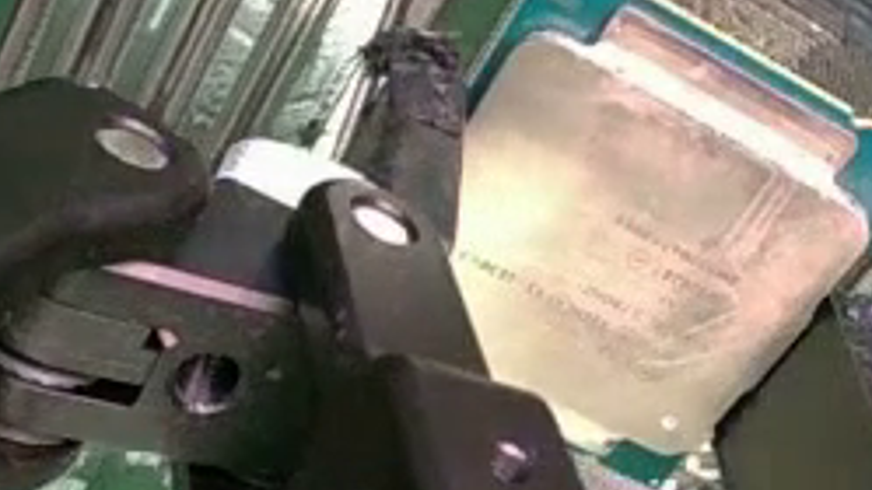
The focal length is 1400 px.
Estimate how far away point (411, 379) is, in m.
0.089
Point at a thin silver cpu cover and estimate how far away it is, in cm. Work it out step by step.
Pixel: (653, 229)
Edges: (472, 133), (794, 338)
Size in pixels = sqrt((794 - 472)^2 + (338 - 133)^2) = 382 px
Physical size: about 4.2 cm
Depth = focal length * physical size / size in pixels = 1400 * 4.2 / 382 = 15.4 cm
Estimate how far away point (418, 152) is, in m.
0.129
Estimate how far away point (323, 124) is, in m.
0.175
